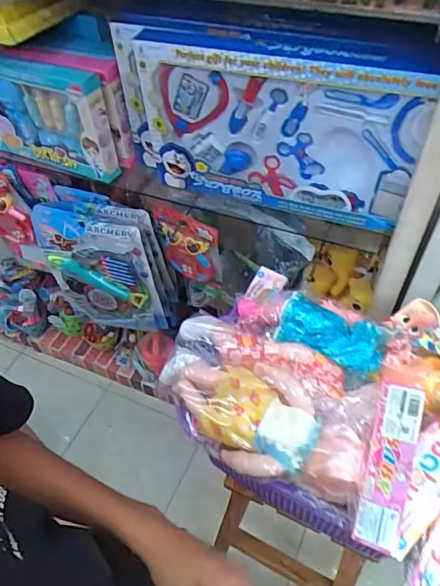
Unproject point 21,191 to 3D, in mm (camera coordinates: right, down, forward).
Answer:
(-490, -250, 1116)

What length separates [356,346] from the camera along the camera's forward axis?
623 mm

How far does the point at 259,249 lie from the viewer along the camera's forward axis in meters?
1.04

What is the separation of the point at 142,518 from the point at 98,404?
1195 millimetres

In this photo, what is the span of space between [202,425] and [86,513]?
179mm

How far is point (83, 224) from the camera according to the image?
3.473 ft

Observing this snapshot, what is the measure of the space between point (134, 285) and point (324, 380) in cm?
69.1

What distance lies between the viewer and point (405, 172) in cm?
68.9

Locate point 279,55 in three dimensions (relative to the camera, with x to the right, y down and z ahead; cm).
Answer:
(8.4, -33.6, 63.9)

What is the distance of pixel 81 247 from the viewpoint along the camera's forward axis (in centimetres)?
108.9

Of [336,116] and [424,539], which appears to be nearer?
[424,539]

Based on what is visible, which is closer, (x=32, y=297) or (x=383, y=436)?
(x=383, y=436)

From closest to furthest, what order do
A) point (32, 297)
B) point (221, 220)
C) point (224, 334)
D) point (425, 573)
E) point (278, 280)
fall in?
point (425, 573) → point (224, 334) → point (278, 280) → point (221, 220) → point (32, 297)

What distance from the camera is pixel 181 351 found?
63.3cm

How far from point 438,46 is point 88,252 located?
83.3cm

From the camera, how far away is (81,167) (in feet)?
2.96

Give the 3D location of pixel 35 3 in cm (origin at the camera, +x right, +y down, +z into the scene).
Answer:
(-31.2, -49.0, 76.6)

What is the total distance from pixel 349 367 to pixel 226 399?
0.18 m

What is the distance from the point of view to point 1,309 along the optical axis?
1.64m

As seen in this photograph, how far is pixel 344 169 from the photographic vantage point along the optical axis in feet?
2.42

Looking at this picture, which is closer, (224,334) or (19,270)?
(224,334)

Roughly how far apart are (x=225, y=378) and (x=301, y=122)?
1.338 ft

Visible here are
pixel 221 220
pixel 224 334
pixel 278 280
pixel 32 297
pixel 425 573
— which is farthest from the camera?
pixel 32 297
